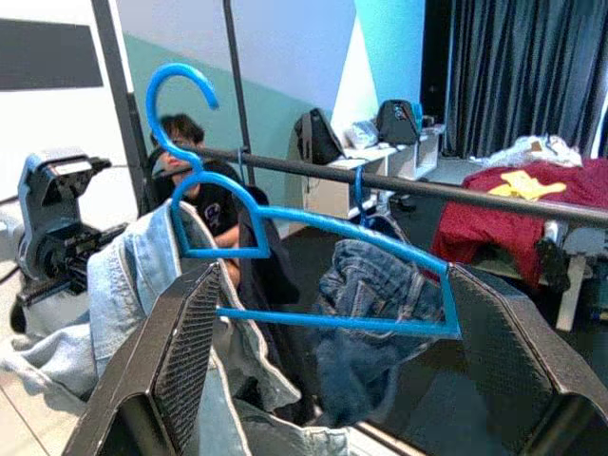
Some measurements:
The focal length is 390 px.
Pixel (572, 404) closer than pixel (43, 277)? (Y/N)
Y

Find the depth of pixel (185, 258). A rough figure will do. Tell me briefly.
0.28 metres.

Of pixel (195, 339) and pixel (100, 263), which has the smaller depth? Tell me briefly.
Pretty sure it's pixel (195, 339).

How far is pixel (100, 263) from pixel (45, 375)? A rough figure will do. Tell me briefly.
Around 0.10 metres.

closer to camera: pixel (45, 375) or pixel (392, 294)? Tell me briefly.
I'd say pixel (45, 375).

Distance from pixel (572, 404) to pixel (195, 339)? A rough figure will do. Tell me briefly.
approx 0.07 metres

